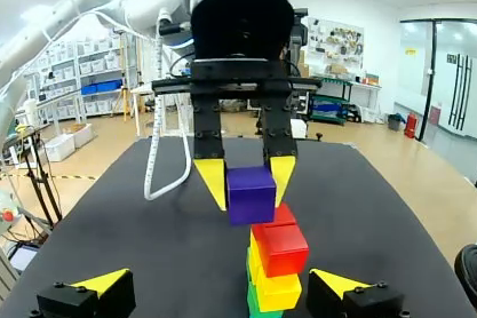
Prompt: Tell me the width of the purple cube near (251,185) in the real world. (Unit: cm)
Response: About 3.0cm, judging by the image.

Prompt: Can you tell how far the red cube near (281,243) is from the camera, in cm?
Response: Its depth is about 17.7cm.

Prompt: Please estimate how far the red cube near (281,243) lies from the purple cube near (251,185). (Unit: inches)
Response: That's roughly 2.2in.

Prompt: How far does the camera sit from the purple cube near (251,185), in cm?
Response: Depth: 15.2cm.

